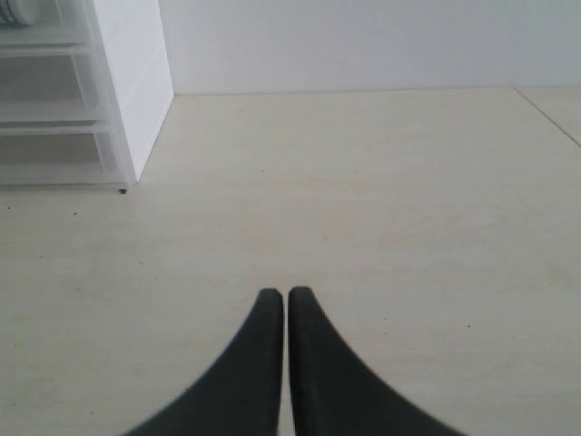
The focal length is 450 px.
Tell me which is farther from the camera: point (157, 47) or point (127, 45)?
point (157, 47)

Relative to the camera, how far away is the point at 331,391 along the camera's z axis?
0.071m

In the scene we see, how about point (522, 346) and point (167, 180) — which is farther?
point (167, 180)

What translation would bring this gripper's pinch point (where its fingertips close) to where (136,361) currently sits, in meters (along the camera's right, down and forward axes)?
(-0.103, 0.077, 0.185)

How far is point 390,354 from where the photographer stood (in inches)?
12.07

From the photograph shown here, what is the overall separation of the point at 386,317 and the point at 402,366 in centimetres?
4.0

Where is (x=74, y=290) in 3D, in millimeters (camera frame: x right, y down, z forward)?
(-170, 72, 359)

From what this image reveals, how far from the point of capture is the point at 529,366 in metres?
0.298

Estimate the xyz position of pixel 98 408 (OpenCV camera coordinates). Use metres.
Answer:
(-0.117, 0.129, 0.279)

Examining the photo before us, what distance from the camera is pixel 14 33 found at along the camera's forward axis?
0.387 m

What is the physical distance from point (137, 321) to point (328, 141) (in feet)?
1.056

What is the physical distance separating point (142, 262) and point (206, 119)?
0.282m

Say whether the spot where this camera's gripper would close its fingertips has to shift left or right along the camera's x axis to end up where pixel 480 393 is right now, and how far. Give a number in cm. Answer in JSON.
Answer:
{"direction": "right", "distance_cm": 12.0}

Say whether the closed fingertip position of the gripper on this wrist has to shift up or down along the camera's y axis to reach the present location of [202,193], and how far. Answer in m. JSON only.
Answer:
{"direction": "up", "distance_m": 0.038}

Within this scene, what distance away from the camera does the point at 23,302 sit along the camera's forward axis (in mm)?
350

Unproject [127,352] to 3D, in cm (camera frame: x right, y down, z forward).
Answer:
(-11.1, 10.6, 31.1)

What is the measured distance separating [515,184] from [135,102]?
41.2 cm

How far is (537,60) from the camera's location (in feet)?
2.169

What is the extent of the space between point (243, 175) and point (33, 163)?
216 millimetres

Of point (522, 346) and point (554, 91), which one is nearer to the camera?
point (522, 346)

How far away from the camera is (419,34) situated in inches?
24.91

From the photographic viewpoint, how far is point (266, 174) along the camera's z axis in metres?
0.498

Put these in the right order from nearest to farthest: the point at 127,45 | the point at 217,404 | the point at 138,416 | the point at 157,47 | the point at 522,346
the point at 217,404 → the point at 138,416 → the point at 522,346 → the point at 127,45 → the point at 157,47

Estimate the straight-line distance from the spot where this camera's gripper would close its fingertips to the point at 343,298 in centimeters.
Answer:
23.6

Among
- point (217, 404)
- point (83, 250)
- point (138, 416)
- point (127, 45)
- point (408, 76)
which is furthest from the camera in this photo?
point (408, 76)

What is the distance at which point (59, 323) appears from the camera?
332mm

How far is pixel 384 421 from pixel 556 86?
76.5 centimetres
